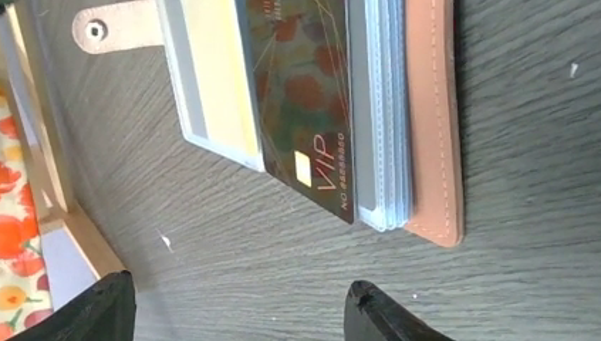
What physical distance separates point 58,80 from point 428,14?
0.412 m

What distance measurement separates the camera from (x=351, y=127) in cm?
17.4

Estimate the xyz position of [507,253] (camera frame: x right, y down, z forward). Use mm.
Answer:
(53, 22, 161)

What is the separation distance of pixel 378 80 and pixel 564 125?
46 mm

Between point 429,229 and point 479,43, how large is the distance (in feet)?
0.177

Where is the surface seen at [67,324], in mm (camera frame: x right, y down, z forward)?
(-42, 27, 105)

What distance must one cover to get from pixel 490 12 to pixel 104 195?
1.364 feet

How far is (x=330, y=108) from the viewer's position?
0.180 m

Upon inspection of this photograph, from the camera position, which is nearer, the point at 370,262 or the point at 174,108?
the point at 370,262

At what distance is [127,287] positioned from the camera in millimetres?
136

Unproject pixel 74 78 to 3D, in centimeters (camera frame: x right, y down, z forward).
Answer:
(-16.7, -6.8, 44.8)

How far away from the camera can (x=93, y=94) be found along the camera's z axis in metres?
0.424

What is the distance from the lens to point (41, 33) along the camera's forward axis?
18.98 inches

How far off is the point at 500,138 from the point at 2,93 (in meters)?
0.438

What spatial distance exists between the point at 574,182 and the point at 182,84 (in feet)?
0.533

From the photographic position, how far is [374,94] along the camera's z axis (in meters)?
0.163

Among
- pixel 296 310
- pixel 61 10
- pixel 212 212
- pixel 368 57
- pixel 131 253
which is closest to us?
pixel 368 57

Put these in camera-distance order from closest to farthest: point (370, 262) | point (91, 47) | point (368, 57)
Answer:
point (368, 57) < point (370, 262) < point (91, 47)

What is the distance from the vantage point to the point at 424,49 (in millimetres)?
153

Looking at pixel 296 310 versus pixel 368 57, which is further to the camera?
pixel 296 310

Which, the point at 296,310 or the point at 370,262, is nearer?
the point at 370,262

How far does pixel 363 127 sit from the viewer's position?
173 mm

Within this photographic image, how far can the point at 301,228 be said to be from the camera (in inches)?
9.64
